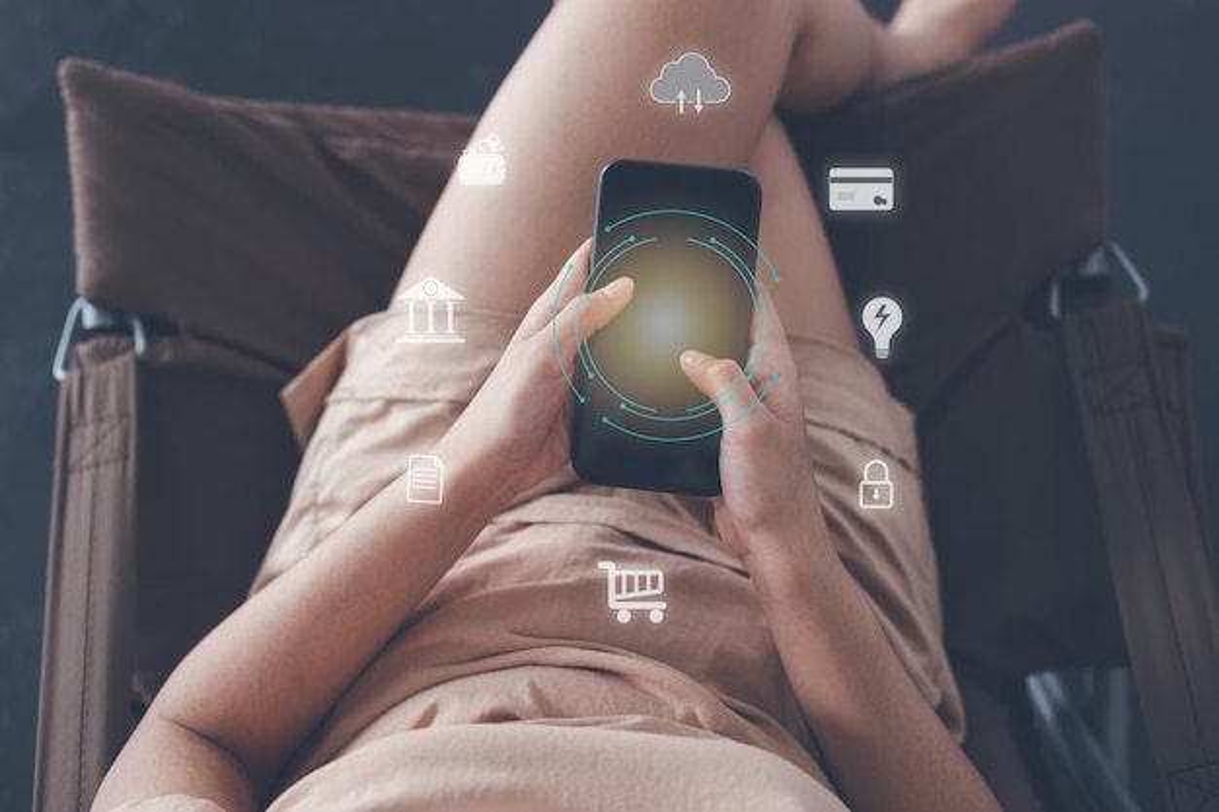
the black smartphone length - 143 mm
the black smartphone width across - 74 mm
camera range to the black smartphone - 858 mm
